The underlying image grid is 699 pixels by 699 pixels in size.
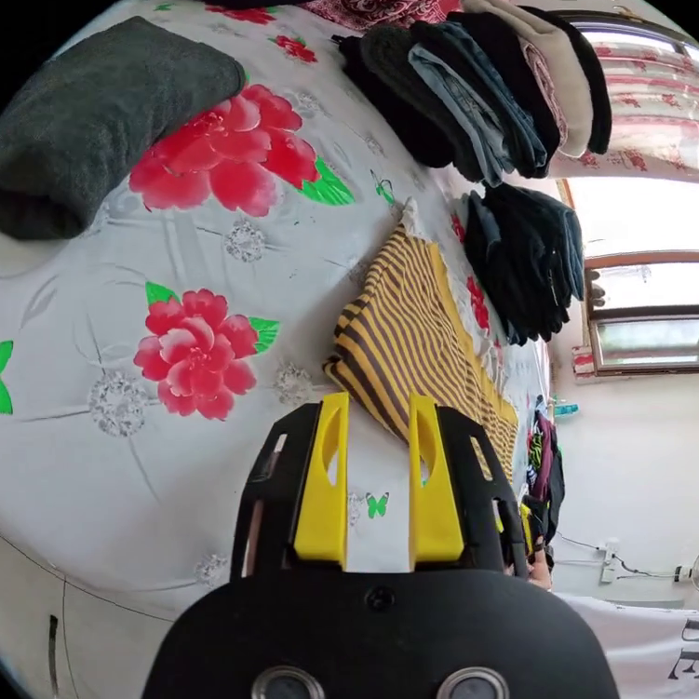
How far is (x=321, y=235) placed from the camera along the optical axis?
0.812 feet

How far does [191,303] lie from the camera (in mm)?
159

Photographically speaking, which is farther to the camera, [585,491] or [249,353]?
[585,491]

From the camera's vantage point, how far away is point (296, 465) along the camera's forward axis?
0.080 metres

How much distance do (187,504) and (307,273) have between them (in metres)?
0.198

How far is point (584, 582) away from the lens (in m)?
0.881

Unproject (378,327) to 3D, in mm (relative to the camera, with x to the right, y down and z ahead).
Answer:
(26, -21, 244)

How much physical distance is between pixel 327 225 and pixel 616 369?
2534 mm

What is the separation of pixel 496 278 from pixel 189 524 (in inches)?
26.53

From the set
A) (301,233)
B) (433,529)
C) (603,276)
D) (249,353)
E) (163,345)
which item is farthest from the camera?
(603,276)

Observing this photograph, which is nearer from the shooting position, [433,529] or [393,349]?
[433,529]

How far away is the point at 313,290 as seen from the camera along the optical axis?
23.2 cm

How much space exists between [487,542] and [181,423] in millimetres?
165

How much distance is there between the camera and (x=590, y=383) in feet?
5.686

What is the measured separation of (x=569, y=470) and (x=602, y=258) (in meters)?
1.785

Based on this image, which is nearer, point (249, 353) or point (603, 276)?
point (249, 353)

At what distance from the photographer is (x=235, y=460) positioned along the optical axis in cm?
15.7

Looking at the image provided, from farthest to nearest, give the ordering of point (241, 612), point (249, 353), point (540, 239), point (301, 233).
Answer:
point (540, 239) > point (301, 233) > point (249, 353) > point (241, 612)

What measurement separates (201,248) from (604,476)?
2.573 m

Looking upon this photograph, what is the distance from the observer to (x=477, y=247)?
54.1 cm

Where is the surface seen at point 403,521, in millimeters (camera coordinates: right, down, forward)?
(60, 203, 263)

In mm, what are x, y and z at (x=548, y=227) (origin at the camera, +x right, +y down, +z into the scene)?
(435, -302, 463)

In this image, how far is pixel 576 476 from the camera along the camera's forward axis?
1449 mm
